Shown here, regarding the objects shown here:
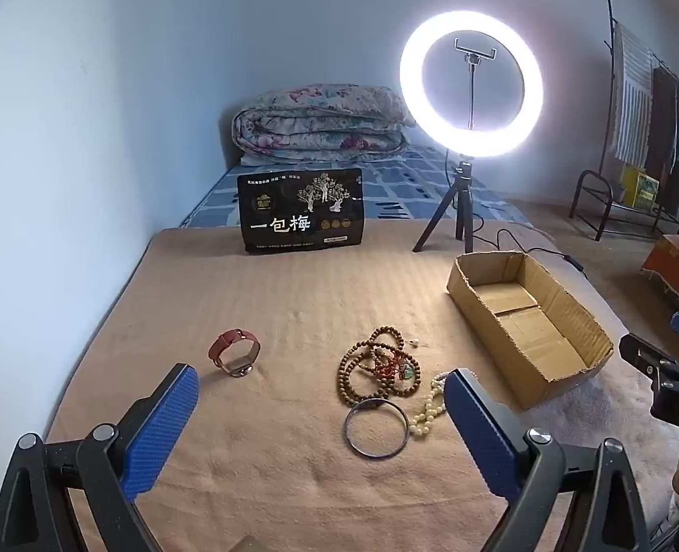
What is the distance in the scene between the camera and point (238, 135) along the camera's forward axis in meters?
1.078

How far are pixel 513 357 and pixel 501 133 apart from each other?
1.228ft

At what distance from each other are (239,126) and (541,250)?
1.103 metres

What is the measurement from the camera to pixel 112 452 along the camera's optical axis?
0.055 meters

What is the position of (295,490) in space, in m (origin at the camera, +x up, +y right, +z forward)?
(-0.207, -0.039, 0.244)

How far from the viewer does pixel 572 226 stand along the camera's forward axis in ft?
5.194

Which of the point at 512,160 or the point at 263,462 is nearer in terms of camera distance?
the point at 263,462

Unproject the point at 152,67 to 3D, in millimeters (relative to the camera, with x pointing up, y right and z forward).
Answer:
(510, -437, 514)

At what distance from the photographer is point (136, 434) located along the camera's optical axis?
0.063 meters

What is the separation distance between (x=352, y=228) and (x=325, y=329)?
24.5cm

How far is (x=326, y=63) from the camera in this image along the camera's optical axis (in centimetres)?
132.4

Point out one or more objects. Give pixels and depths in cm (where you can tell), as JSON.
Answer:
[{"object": "tan blanket", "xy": [267, 292], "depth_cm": 49.3}, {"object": "brown wooden bead strand", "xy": [357, 367]}]

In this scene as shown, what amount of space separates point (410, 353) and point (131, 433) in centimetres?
36.9

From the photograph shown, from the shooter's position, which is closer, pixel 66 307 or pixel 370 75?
pixel 66 307

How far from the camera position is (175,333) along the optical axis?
40.7cm

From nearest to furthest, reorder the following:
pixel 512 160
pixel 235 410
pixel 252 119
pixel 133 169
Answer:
1. pixel 235 410
2. pixel 133 169
3. pixel 252 119
4. pixel 512 160

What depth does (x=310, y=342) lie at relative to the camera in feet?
1.340

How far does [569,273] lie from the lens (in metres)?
0.564
